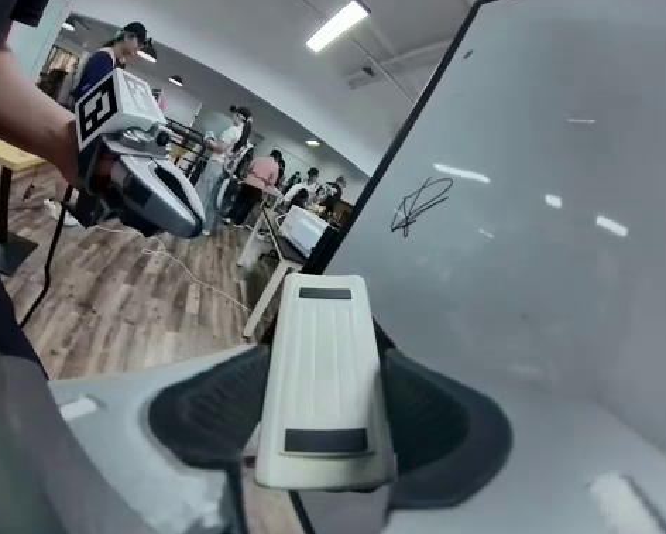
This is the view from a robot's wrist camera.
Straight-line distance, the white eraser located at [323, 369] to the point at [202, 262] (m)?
Around 2.69 metres.

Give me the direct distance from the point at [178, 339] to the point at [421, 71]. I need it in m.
Around 4.35 metres.

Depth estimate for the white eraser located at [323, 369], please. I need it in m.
Around 0.09 metres.

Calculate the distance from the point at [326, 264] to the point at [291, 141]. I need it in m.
Around 4.99 metres.

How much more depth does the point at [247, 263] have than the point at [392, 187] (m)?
Around 2.63 metres.

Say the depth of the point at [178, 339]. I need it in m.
Around 1.30 metres.

